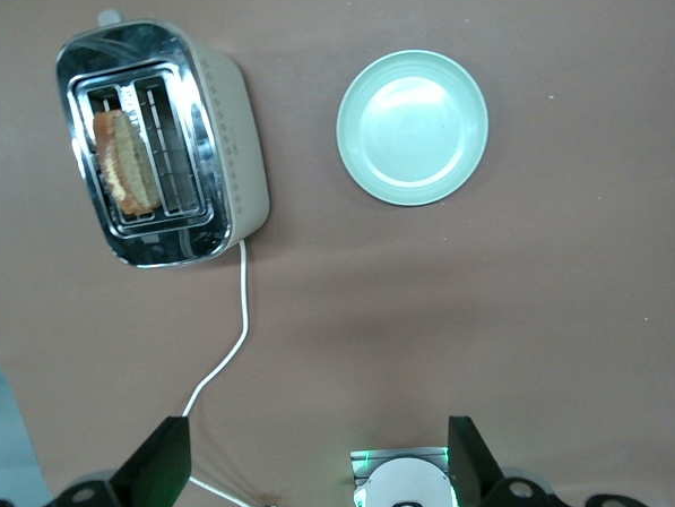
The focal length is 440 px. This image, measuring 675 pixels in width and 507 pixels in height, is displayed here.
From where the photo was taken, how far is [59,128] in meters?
0.65

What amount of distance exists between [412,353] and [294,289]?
210mm

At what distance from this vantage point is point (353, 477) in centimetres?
75.0

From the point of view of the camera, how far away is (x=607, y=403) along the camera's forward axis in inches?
26.31

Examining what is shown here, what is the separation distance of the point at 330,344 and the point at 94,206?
38.4cm

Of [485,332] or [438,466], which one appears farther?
[438,466]

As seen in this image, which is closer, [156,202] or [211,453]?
[156,202]

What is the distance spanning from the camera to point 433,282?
25.62 inches

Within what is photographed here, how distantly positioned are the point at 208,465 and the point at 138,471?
753 mm

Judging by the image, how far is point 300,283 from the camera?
0.67 m

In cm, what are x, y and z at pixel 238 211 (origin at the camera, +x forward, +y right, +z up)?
(49.2, -11.1, 4.7)

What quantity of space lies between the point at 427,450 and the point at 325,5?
69.3cm

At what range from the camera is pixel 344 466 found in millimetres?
746

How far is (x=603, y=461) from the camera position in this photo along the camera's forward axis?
0.69 meters

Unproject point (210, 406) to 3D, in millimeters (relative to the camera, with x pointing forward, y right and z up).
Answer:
(744, -215, -261)

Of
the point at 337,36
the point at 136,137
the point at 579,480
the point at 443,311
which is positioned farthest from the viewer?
the point at 579,480

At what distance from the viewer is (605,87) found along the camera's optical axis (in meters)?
0.56

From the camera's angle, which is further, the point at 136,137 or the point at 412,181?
the point at 412,181

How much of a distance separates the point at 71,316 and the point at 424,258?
1.908 ft

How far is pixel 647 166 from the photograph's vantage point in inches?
22.85

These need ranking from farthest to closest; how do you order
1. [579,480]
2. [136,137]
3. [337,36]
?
[579,480] → [337,36] → [136,137]

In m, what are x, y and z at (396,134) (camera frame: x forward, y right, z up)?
(0.597, 0.080, 0.163)

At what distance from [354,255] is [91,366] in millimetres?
493
